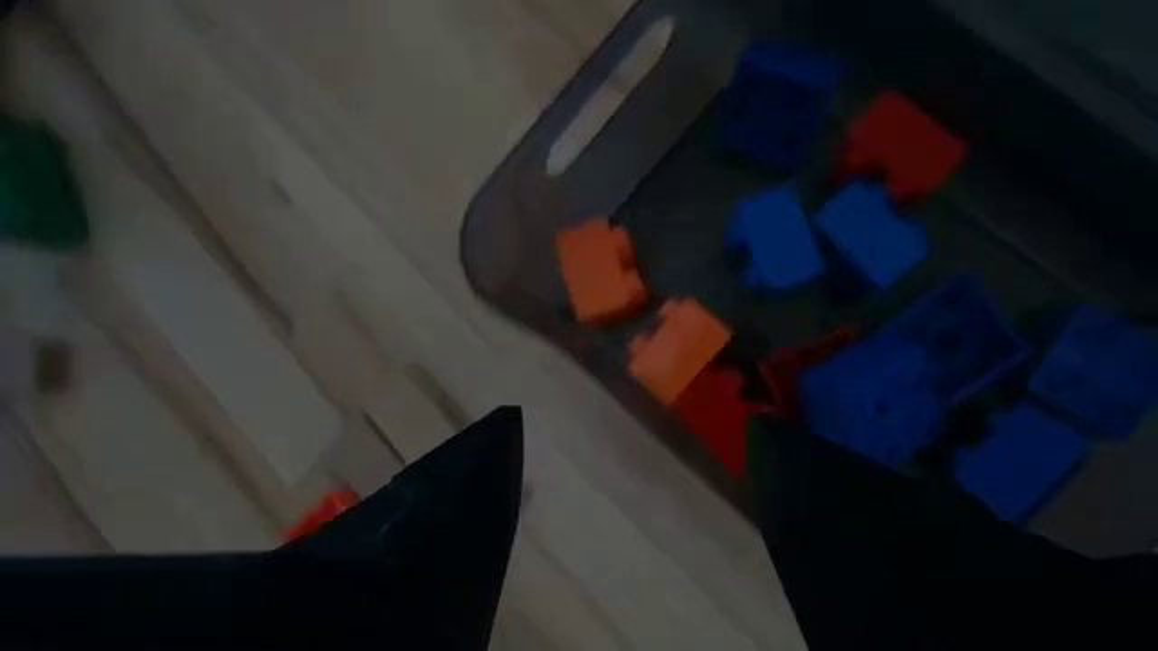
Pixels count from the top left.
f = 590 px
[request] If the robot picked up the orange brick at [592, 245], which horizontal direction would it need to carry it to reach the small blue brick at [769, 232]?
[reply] right
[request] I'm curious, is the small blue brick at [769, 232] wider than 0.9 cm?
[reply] yes
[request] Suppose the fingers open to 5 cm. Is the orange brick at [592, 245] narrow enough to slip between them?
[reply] yes
